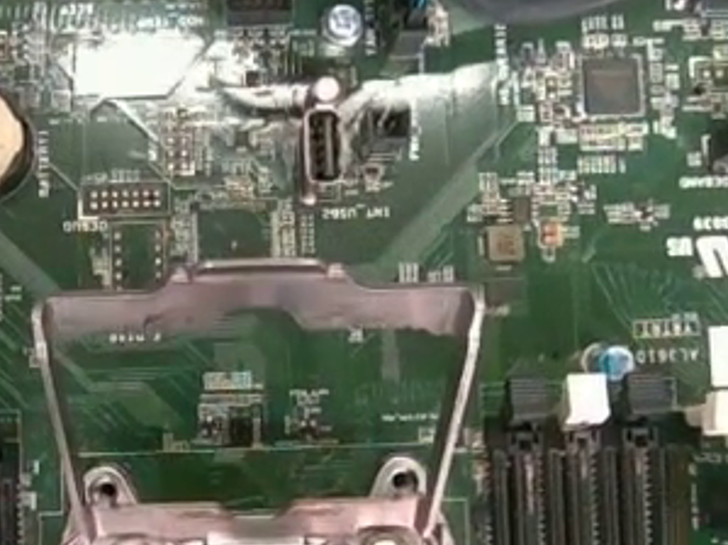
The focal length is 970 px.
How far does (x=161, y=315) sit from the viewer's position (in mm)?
176

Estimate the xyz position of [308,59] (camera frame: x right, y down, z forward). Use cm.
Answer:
(-1.1, -4.1, 19.0)

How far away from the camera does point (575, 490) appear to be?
18.3 centimetres

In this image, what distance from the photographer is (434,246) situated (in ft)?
0.619

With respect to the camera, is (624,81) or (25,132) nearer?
(25,132)

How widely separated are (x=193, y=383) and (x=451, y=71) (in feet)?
0.255

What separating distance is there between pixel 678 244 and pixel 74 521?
12.6cm

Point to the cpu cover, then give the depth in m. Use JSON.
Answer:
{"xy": [259, 315], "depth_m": 0.180}

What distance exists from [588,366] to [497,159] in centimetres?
4.3

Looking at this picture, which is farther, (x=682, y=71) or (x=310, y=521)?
(x=682, y=71)

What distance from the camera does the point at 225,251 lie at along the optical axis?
18.4 cm

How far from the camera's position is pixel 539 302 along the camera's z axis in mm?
190

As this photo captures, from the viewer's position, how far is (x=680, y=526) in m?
0.182

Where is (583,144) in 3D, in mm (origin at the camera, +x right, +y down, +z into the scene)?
(41, -24, 195)

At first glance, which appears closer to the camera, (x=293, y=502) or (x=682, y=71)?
(x=293, y=502)

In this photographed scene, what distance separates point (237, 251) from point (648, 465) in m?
0.086

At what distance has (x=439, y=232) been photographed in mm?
189

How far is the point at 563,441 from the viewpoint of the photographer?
181 millimetres
